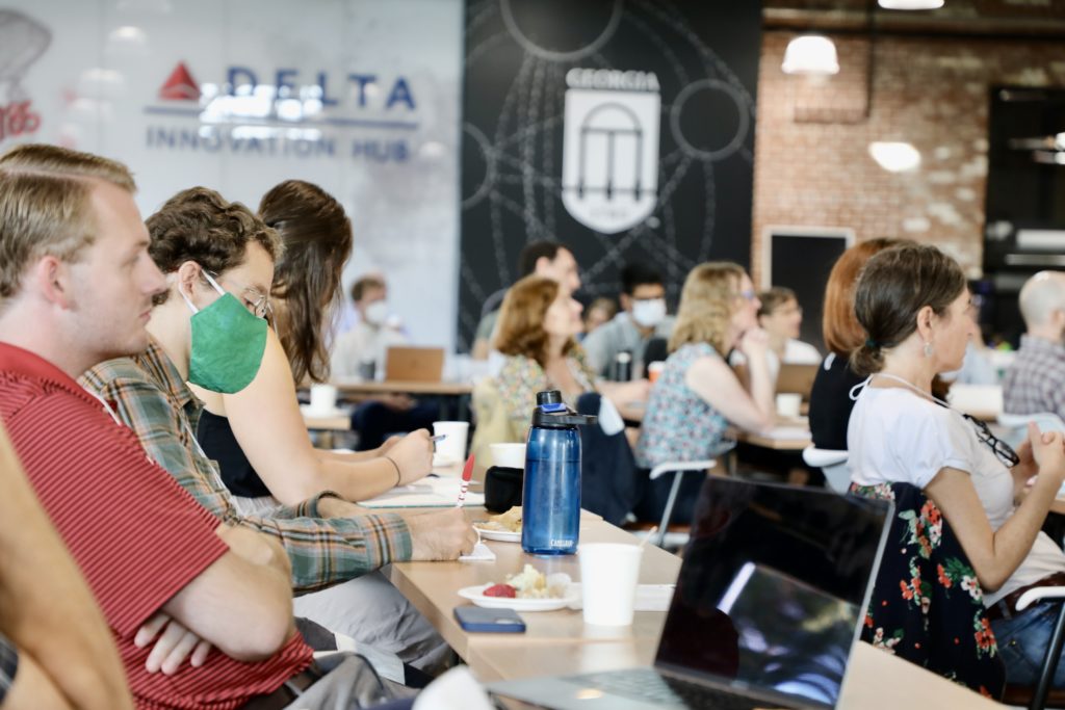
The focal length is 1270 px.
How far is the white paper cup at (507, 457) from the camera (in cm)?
259.4
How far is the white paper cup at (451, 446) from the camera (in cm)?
316.9
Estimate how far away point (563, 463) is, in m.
2.027
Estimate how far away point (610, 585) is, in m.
1.594
